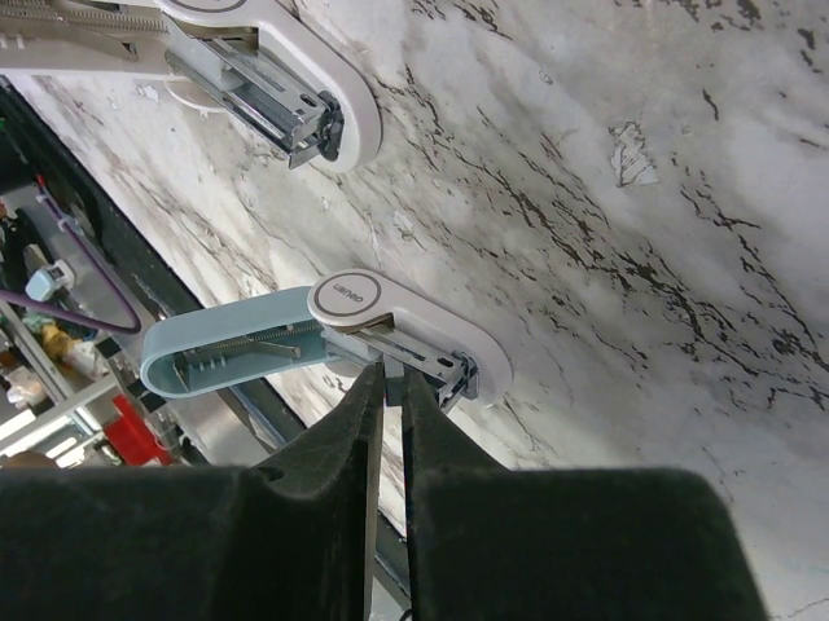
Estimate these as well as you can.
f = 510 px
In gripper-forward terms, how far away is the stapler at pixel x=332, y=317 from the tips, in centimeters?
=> about 1.8 cm
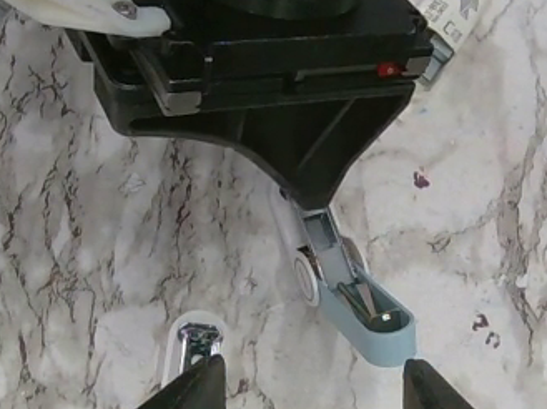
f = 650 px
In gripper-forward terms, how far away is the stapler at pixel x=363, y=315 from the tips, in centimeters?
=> about 8.2 cm
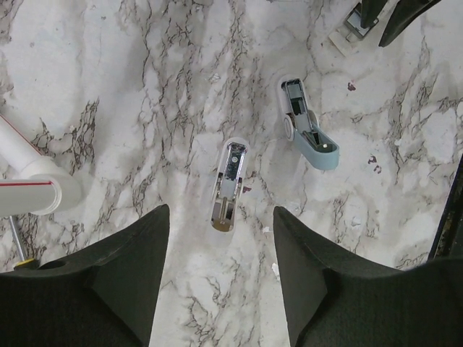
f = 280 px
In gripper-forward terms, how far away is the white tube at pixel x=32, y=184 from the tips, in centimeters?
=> about 4.5 cm
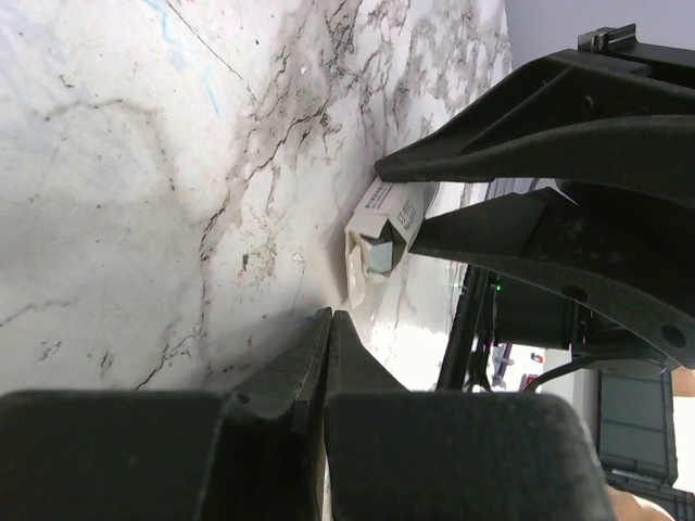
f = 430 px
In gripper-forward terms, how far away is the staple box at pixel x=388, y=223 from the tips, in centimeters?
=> about 3.5 cm
